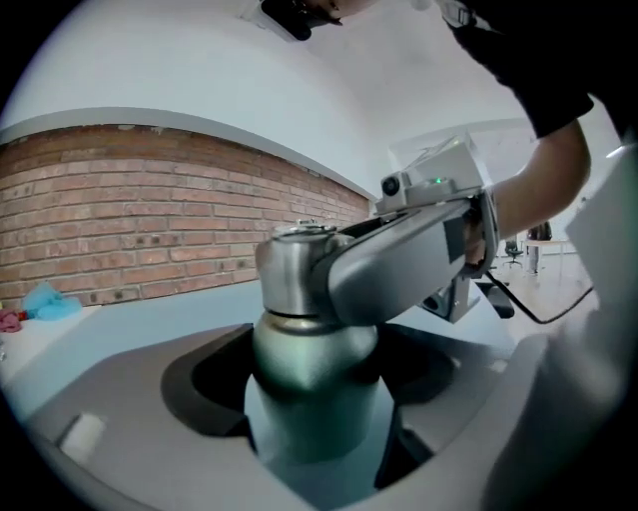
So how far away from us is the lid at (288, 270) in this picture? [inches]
~2.8 inches
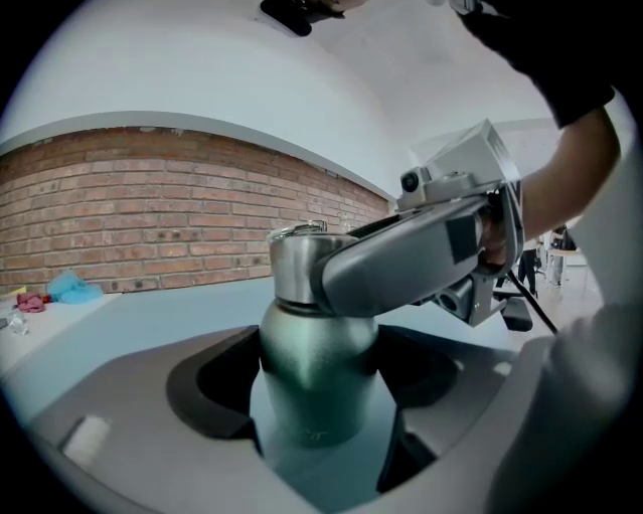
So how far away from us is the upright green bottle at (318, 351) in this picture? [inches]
~3.1 inches
